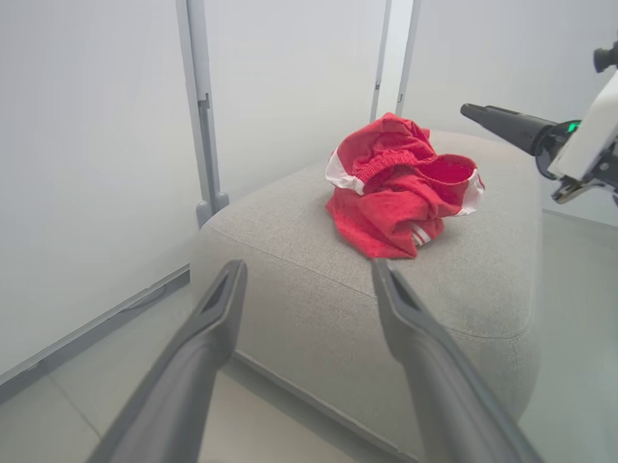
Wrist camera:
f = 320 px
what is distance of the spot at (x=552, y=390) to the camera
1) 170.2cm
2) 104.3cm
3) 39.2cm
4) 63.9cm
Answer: 4)
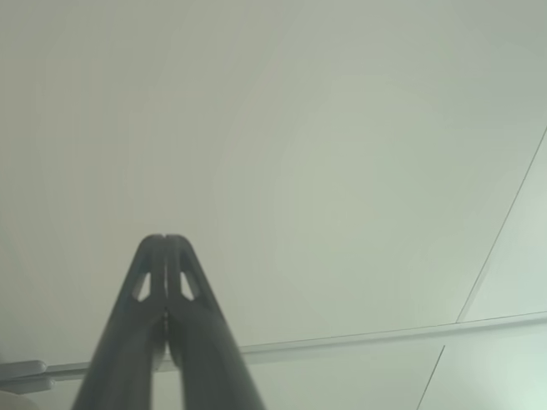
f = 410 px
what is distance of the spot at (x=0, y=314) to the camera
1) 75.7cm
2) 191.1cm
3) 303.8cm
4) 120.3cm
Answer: 1)
